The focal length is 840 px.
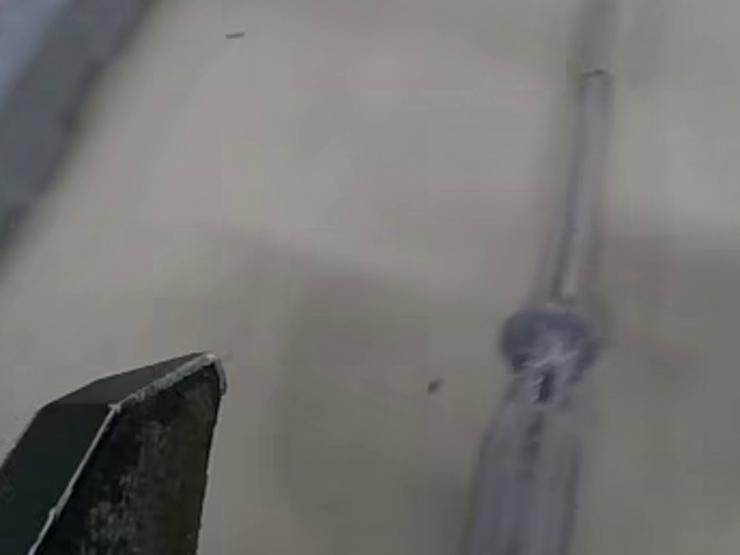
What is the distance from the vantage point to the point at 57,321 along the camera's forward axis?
0.130 m

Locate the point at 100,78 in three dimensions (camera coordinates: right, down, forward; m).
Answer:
(-0.043, -0.032, 0.140)

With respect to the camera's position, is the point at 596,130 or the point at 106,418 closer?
the point at 106,418

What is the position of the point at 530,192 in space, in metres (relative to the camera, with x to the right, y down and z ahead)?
(0.024, -0.013, 0.129)

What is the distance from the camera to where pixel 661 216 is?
124 mm

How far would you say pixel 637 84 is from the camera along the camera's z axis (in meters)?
0.133

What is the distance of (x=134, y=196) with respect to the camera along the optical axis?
137 millimetres

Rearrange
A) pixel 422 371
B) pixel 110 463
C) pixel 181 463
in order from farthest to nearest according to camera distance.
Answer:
1. pixel 422 371
2. pixel 181 463
3. pixel 110 463

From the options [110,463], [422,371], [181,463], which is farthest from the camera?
[422,371]

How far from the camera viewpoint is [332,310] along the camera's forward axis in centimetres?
12.6

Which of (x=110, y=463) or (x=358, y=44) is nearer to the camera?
(x=110, y=463)

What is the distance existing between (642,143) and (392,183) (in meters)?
0.039

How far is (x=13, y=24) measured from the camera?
12.7 cm

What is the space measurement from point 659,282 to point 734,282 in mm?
11

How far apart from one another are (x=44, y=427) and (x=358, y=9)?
0.097m

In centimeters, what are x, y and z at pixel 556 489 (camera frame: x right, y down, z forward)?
(2.5, 2.8, 11.0)

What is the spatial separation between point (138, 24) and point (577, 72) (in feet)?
0.245

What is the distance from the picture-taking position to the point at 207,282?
13.0 cm

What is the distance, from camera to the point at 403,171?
0.437ft

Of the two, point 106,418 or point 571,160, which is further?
point 571,160

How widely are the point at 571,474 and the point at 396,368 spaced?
0.029m

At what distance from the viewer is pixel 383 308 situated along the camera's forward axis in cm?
12.5

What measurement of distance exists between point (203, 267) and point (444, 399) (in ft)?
0.139
